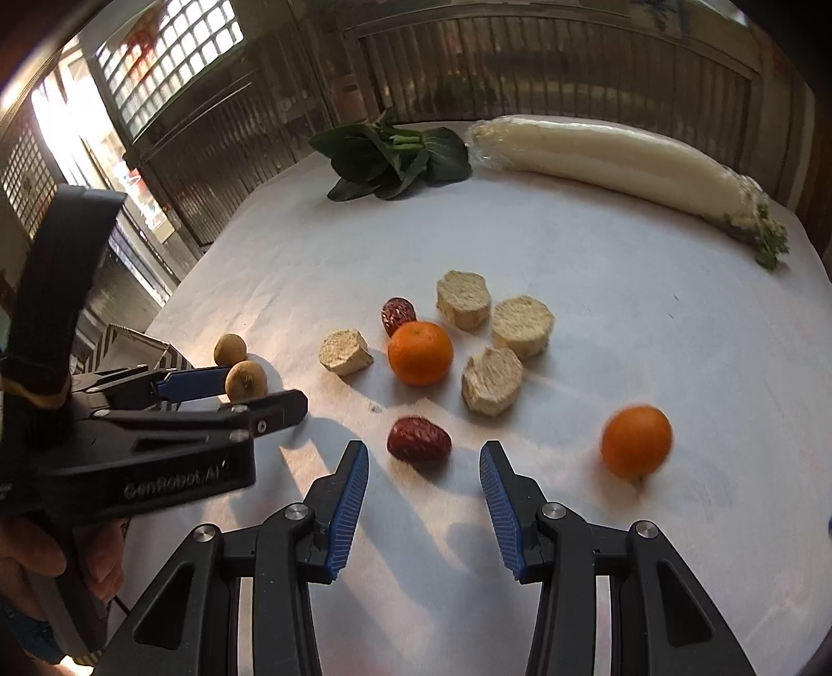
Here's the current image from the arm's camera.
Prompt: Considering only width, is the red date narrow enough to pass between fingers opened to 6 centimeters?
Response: Yep

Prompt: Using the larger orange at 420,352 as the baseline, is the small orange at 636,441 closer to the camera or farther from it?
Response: Closer

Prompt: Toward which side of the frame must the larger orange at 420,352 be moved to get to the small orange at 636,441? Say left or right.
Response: Right

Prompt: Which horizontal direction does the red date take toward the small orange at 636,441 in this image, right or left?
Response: Right

